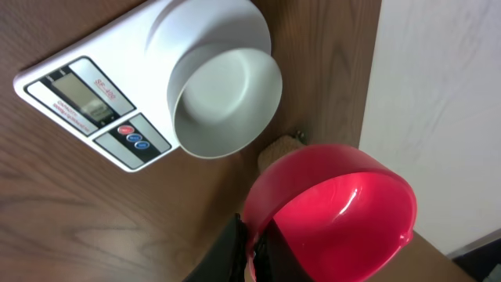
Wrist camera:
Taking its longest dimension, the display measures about 5.1 centimeters.
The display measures 1.8 centimeters across.
